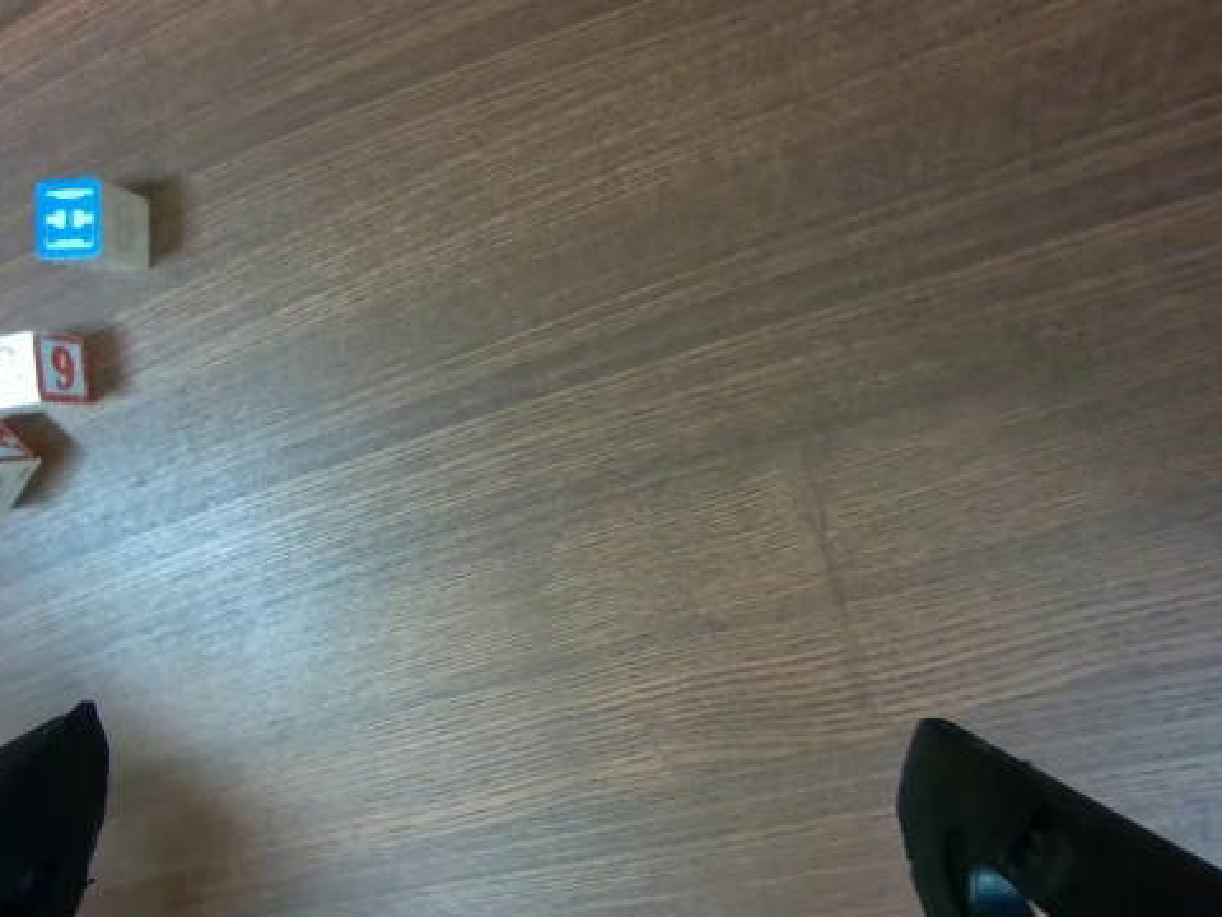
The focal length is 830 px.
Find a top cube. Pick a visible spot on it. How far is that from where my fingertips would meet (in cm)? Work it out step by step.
Where the fingertips would meet: at (501, 760), depth ≈ 9.5 cm
Top cube: at (90, 212), depth ≈ 31.8 cm
Forward = object depth - fingertip depth = 31.8 - 9.5 = 22.3 cm
Right of the fingertips ≈ -16.0 cm
Down from the fingertips ≈ -13.0 cm
Straight-line distance = √(forward² + right² + down²) = √(22.3² + (-16.0)² + (-13.0)²) = 30.4 cm
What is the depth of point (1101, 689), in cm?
26.8
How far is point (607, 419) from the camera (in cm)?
30.3
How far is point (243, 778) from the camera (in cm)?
34.4
